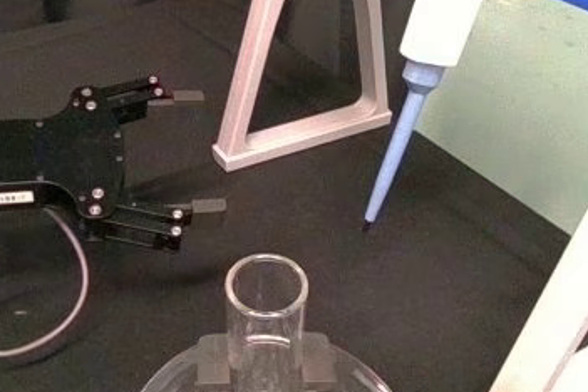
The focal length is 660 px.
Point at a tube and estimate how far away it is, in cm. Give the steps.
Location: (265, 283)
Opposite edges: (230, 371), (302, 371)
Size in the image = 302 - 230 = 72 px
True size ≈ 1.6 cm
Distance = focal length * true size / size in the image = 660 * 1.6 / 72 = 14.7 cm
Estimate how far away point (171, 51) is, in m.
0.710
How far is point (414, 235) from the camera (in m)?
0.467
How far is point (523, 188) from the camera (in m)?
0.867
